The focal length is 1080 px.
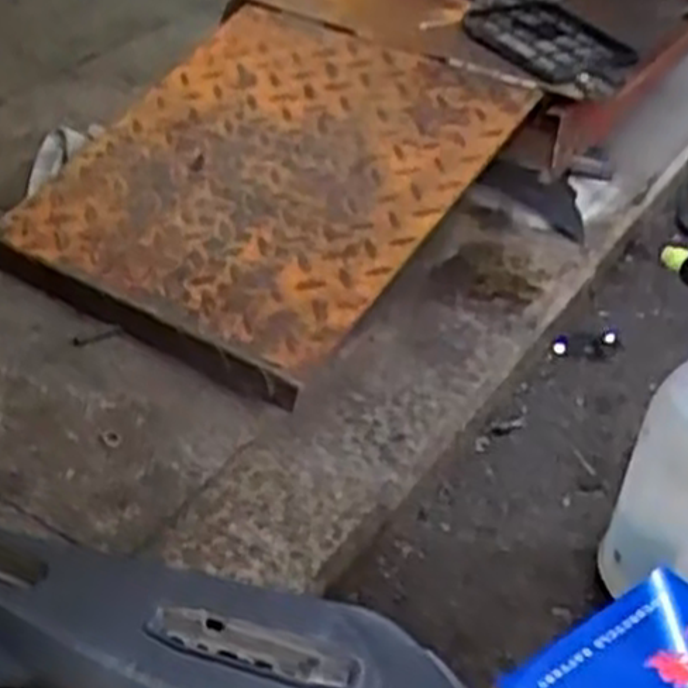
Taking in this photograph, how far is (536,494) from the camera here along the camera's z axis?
886mm

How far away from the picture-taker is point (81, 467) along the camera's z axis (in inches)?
31.41

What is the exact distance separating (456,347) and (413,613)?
25.5 centimetres

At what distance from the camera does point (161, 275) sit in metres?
0.940

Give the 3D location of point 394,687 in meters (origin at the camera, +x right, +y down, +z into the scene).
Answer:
(0.030, 0.208, 0.660)

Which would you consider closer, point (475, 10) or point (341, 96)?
point (341, 96)

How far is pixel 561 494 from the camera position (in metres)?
0.890

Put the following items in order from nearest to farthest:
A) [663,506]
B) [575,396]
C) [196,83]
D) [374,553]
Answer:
[663,506], [374,553], [575,396], [196,83]

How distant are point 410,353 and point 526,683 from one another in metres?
0.372

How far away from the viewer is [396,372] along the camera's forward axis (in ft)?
3.027

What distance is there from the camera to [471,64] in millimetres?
1107

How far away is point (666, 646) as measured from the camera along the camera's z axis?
0.655 meters

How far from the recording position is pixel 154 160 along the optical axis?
1037 mm

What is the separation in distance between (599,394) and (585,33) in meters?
0.413

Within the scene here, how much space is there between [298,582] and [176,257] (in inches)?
13.57

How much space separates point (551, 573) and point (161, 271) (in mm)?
411

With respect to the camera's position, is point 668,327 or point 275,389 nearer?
point 275,389

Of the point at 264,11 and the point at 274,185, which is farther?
the point at 264,11

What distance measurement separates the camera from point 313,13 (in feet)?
3.913

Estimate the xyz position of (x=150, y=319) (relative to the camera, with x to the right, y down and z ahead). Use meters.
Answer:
(-0.164, -0.021, 0.909)

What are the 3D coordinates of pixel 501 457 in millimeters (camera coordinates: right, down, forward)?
(131, 95, 918)

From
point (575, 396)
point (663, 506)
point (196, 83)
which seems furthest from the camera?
point (196, 83)

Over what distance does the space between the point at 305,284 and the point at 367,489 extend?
20.3cm
